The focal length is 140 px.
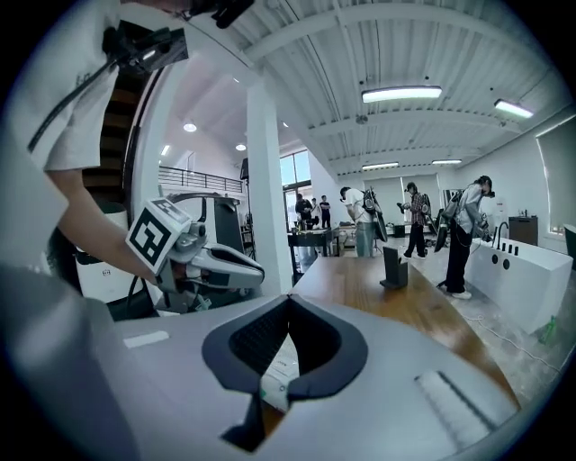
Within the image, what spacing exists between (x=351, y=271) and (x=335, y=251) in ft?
5.773

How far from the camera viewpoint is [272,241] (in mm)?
1137

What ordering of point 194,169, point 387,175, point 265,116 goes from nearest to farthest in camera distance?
point 265,116, point 387,175, point 194,169

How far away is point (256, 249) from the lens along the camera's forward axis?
1227mm

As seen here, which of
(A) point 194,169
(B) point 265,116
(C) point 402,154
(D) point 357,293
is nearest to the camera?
(D) point 357,293

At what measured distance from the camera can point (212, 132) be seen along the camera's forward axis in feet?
14.393

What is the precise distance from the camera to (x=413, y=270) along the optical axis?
0.525 meters

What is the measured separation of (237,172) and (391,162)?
24.027 ft

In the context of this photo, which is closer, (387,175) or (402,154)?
(402,154)

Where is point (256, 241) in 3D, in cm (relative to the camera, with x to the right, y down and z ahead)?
(-30.4, 11.3, 122.0)

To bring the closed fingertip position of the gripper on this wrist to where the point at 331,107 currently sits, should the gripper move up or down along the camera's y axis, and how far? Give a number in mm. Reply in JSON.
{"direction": "up", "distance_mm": 2134}

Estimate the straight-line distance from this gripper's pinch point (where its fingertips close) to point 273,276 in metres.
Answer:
1.136

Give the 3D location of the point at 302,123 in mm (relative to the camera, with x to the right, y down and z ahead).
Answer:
(251, -1957, 2142)

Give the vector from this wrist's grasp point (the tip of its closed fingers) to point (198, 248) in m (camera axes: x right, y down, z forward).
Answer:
(-0.125, -0.026, 0.069)

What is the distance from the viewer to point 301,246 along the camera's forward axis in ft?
5.290

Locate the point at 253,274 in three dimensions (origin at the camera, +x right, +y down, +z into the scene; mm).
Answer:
(-49, 61, 177)

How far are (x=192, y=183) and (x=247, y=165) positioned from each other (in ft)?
16.806

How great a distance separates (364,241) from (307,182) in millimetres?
4610

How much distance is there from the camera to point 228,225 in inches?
47.79

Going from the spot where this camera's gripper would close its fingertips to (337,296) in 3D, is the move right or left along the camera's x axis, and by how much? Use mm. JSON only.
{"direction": "right", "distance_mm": 186}

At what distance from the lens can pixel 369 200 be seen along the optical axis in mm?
1799

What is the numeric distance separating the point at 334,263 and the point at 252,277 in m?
0.758

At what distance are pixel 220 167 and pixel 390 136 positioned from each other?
703.2 cm

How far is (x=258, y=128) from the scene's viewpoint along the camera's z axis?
1.095 meters

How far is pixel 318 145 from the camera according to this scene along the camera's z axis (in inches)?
116.71

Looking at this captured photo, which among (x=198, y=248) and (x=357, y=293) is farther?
(x=357, y=293)

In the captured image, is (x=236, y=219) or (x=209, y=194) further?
(x=236, y=219)
